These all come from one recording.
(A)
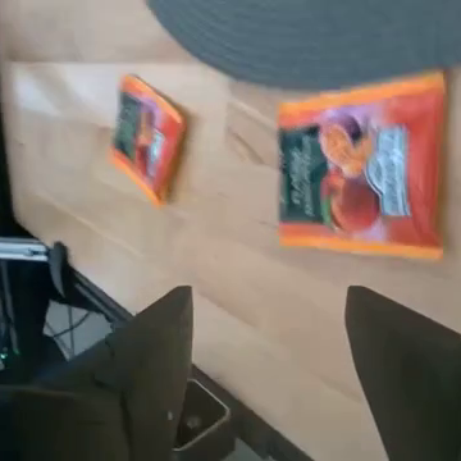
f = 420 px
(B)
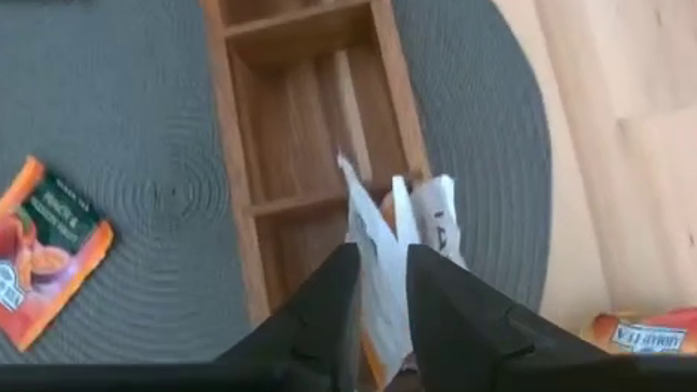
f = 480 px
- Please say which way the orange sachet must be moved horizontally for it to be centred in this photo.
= right
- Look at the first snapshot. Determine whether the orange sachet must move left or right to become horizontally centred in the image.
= left
